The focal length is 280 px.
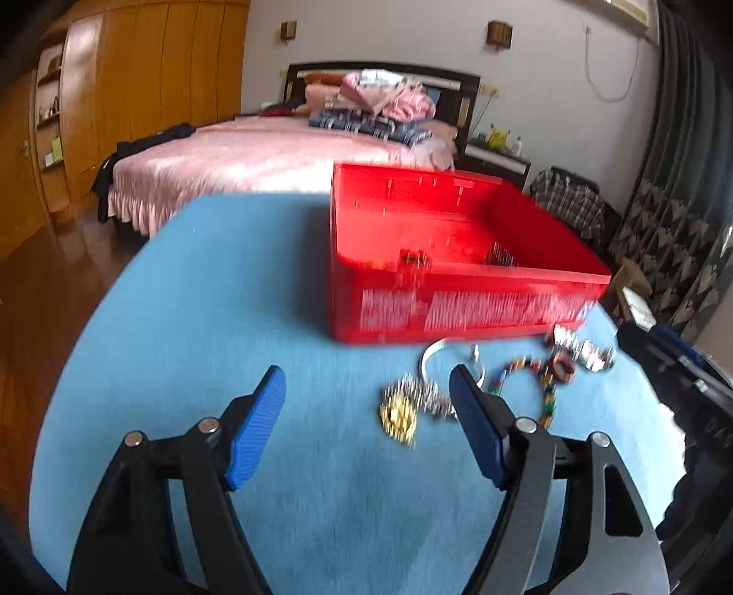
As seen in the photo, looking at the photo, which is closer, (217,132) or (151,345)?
(151,345)

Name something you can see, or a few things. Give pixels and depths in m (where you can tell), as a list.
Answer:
- red box [458,301]: 0.173 m
- silver bangle [435,361]

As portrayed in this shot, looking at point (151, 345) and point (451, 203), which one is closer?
point (151, 345)

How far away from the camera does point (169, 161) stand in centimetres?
72.6

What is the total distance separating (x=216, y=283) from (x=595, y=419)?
341 mm

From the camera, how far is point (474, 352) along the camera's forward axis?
195 millimetres

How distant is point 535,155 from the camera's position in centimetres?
177.1

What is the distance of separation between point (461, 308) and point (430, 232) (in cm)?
18.6

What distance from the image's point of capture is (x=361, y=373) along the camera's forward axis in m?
0.177

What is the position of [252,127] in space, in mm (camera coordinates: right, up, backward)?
(-701, 1051, -1362)

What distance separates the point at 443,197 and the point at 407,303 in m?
0.247

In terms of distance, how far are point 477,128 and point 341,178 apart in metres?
2.207

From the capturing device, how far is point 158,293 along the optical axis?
20.8 cm

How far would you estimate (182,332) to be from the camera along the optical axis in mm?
181

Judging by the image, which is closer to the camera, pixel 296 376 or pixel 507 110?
pixel 296 376

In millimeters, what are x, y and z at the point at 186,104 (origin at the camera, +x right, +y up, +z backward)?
(-2005, 2164, -2026)

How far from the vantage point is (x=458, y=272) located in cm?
15.7

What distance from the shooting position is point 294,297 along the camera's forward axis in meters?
0.223
